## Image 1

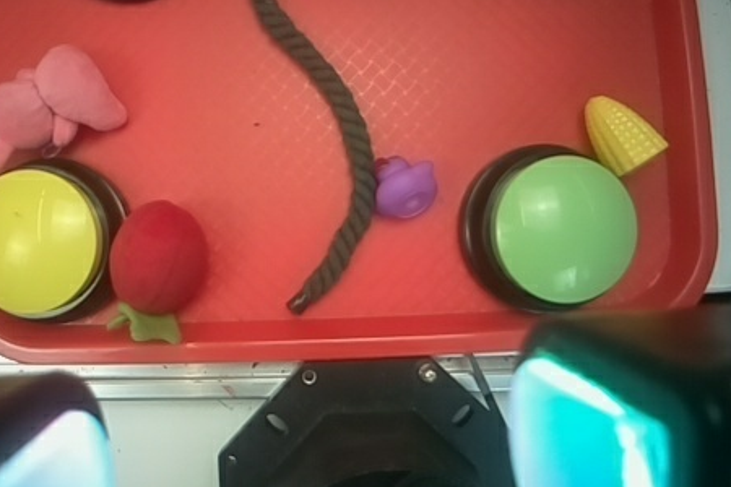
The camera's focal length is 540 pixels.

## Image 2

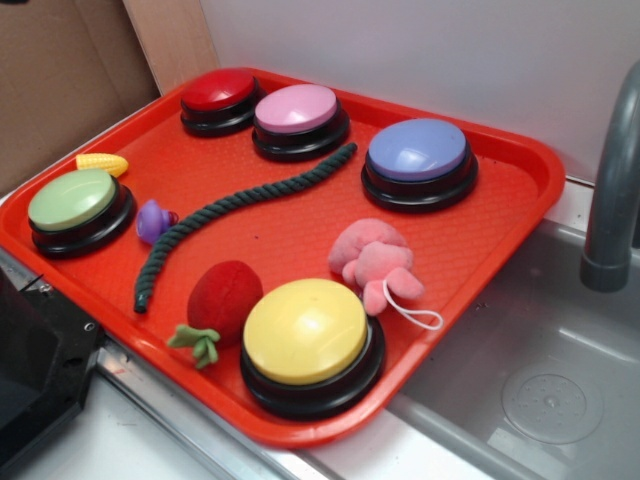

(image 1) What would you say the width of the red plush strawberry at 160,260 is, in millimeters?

44 millimeters

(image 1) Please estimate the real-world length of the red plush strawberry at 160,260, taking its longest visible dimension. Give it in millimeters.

70 millimeters

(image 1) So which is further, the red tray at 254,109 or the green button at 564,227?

The red tray

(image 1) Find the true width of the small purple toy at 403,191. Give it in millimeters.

30 millimeters

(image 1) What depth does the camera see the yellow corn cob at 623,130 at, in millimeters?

259 millimeters

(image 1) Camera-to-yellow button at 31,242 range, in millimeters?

245 millimeters

